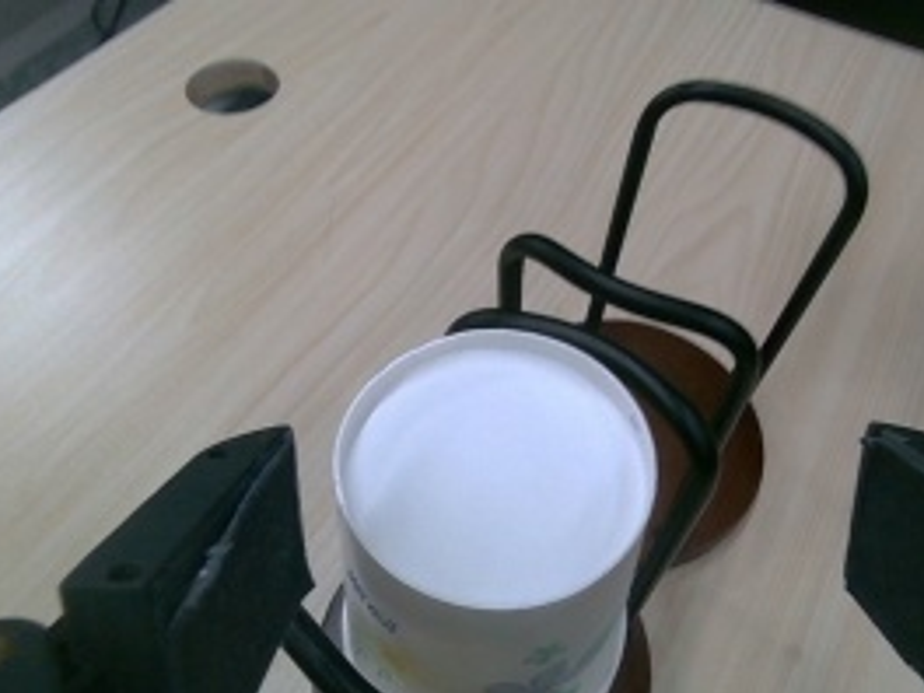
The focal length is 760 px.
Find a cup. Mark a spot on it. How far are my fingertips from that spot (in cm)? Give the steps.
Where the fingertips would meet: pixel (569, 471), depth: about 11.4 cm
Cup: pixel (495, 477), depth: about 13.0 cm
Forward = object depth - fingertip depth = 13.0 - 11.4 = 1.6 cm
Right of the fingertips: about -1.1 cm
Down from the fingertips: about 0.2 cm
Total distance = sqrt(forward^2 + right^2 + down^2) = sqrt(1.6^2 + (-1.1)^2 + 0.2^2) = 2.0 cm
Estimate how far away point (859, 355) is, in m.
0.329
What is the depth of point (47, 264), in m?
0.335
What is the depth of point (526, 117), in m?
0.406
